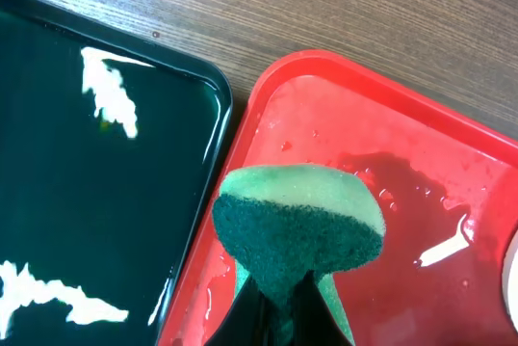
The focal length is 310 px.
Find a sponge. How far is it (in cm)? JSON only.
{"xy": [300, 221], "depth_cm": 7.7}
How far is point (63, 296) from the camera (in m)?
0.225
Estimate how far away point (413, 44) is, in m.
0.247
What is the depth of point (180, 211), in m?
0.230
